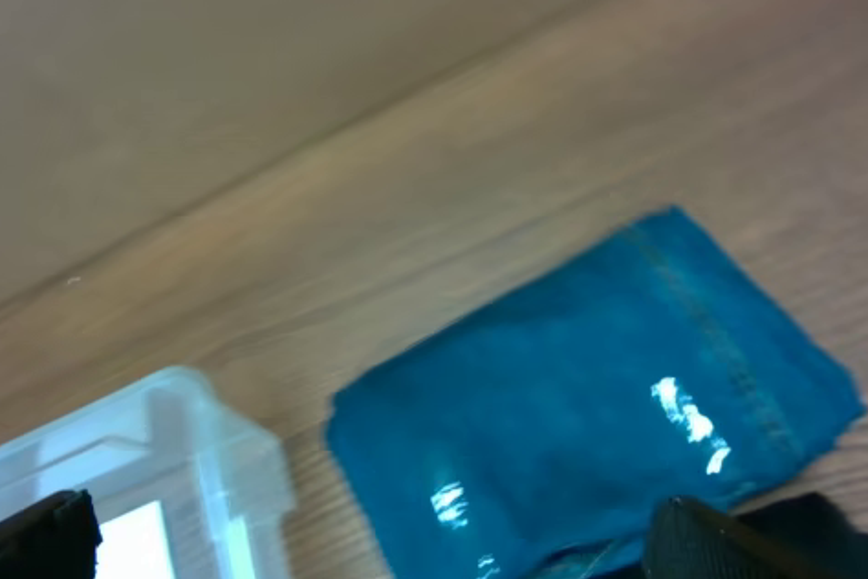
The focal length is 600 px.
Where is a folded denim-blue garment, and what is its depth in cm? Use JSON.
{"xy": [577, 422], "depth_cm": 35.1}
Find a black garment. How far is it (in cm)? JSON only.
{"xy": [824, 530], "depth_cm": 34.1}
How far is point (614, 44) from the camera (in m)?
0.494
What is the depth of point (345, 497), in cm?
44.7
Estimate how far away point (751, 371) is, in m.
0.325
